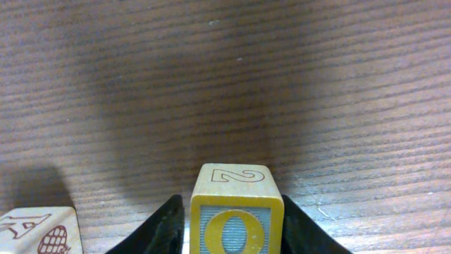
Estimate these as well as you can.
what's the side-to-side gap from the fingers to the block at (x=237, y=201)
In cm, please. Right by 0.4cm.
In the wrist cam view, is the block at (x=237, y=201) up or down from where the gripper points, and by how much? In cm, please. Up by 1.9cm.
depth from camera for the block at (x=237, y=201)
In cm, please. Around 7.3cm.
